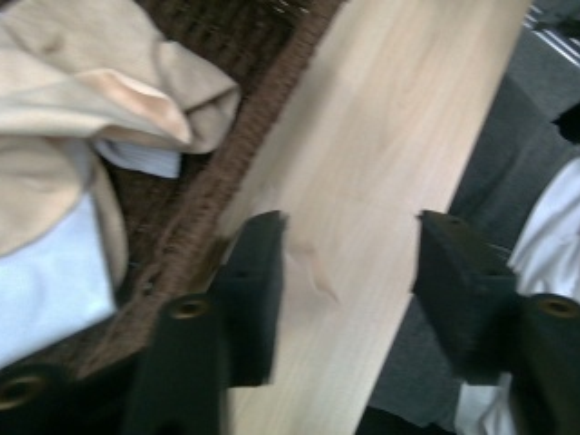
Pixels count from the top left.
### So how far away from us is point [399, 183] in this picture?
Around 29 centimetres.

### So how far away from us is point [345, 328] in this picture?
Around 27 centimetres.

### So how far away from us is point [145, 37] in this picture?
Around 22 centimetres.

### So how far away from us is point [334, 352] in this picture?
Around 27 centimetres.

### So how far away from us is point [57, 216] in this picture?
Around 21 centimetres.

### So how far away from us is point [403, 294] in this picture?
Around 29 centimetres.

